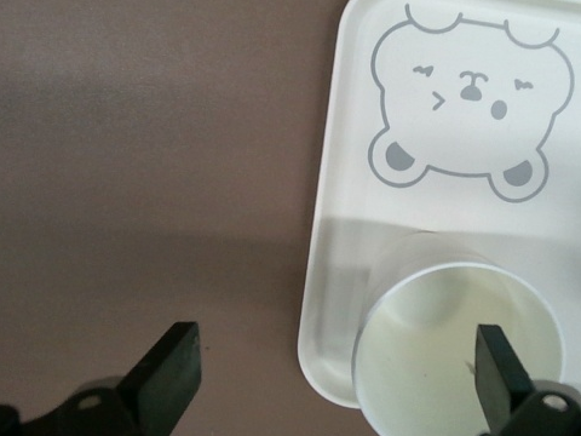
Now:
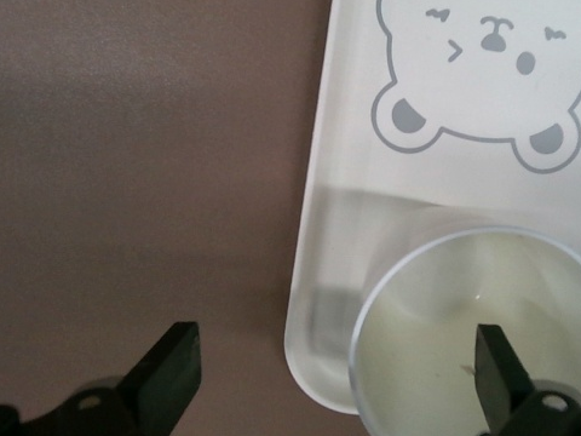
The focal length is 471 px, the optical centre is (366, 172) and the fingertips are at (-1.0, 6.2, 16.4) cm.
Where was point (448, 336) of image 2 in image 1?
[436, 341]
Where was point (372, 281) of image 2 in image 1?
[370, 300]
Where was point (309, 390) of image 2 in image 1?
[317, 387]
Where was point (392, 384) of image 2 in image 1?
[387, 383]
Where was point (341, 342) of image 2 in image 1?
[346, 347]
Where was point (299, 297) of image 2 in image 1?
[309, 309]
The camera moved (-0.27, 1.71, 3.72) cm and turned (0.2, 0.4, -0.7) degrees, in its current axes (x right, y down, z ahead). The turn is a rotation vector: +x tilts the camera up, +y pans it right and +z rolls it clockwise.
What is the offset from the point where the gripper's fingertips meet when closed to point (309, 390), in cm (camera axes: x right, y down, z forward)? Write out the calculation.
In image 1: (317, 387)
Lens distortion: small
Corrected for the turn = (317, 387) rotated by (-0.2, -0.4, 0.7) degrees = (311, 389)
Shift in x = 311 − 309 = 2 px, too small to triangulate
Depth ≈ 20.3 cm
Right of the camera = (x − centre x) × depth ÷ focal length = (309 − 366) × 20.3 ÷ 471 = -2.5 cm
Down from the camera = (y − centre y) × depth ÷ focal length = (390 − 172) × 20.3 ÷ 471 = 9.4 cm
Offset = (right, down, depth) − fingertips = (-2.5, 9.4, 20.3) − (-1.0, 6.2, 16.4) = (-1.5, 3.2, 3.9) cm
Would closing now pinch that exact spot? no
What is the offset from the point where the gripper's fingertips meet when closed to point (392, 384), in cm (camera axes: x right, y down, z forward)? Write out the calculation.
In image 1: (387, 383)
Lens distortion: small
Corrected for the turn = (387, 383) rotated by (-0.2, -0.4, 0.7) degrees = (381, 385)
Shift in x = 381 − 392 = -11 px
Pixels from centre = 381 − 366 = 15 px
Depth = (focal length × move right − pixels from centre × move ahead) ÷ shift = (471 × (-0.27) − 15 × 3.72) ÷ (-11) = (-127.17 − 55.8) ÷ (-11) = -182.97 ÷ (-11) = 16.6 cm
Right of the camera = (x − centre x) × depth ÷ focal length = (392 − 366) × 16.6 ÷ 471 = 0.9 cm
Down from the camera = (y − centre y) × depth ÷ focal length = (384 − 172) × 16.6 ÷ 471 = 7.5 cm
Offset = (right, down, depth) − fingertips = (0.9, 7.5, 16.6) − (-1.0, 6.2, 16.4) = (1.9, 1.3, 0.2) cm
Would closing now pinch that exact spot? maybe
